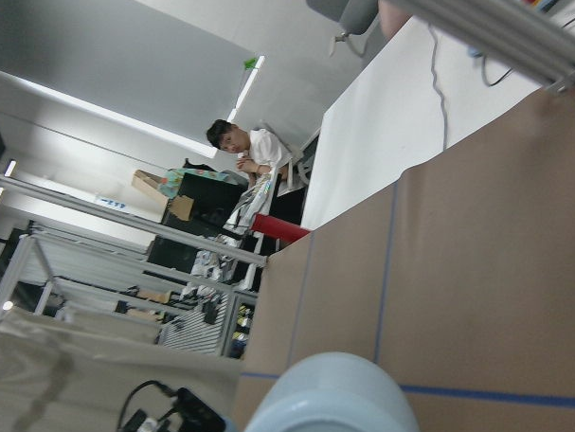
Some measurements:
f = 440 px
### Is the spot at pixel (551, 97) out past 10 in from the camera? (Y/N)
Y.

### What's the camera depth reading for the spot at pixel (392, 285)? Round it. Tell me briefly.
31 in from the camera.

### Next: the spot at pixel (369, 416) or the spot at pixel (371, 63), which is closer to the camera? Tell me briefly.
Closer: the spot at pixel (369, 416)

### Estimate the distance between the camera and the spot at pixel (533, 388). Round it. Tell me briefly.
The camera is 19 in from the spot at pixel (533, 388).

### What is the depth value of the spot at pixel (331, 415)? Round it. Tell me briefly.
7 in from the camera.

